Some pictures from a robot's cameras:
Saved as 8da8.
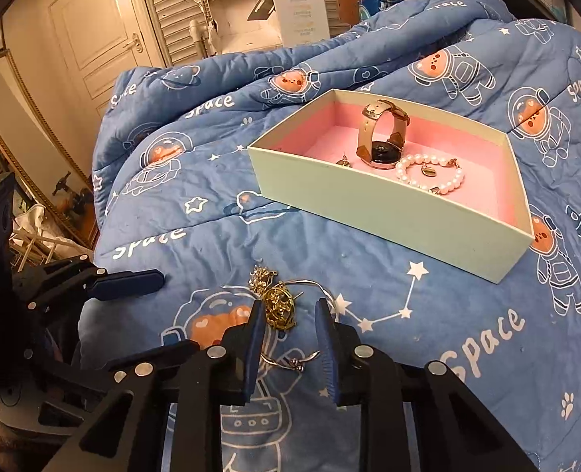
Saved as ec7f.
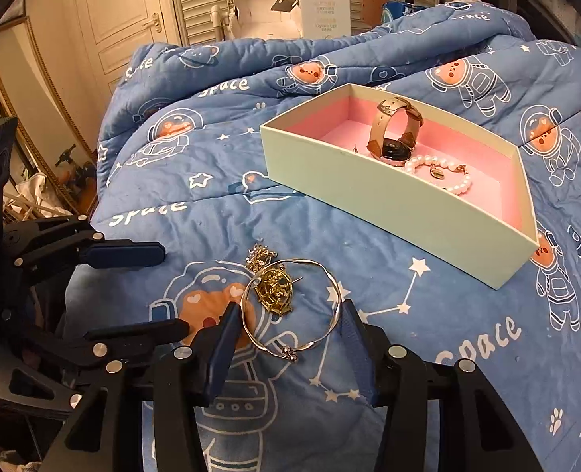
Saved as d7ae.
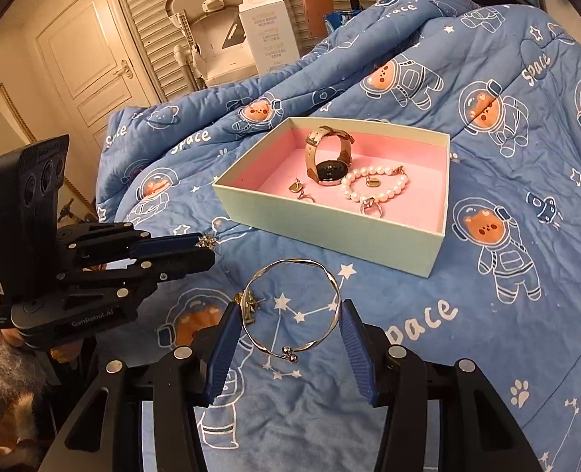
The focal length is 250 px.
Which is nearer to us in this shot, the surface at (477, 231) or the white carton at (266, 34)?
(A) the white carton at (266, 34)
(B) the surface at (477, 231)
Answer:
B
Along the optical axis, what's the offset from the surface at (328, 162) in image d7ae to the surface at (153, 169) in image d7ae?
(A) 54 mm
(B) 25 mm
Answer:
A
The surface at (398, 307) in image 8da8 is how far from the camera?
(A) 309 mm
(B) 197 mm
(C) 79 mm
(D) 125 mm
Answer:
D
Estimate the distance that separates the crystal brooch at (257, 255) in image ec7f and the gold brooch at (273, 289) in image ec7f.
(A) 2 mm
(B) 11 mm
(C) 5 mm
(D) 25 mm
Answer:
D
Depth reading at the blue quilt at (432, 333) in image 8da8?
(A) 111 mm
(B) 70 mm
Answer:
A
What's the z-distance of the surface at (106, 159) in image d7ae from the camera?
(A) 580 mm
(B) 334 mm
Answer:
B
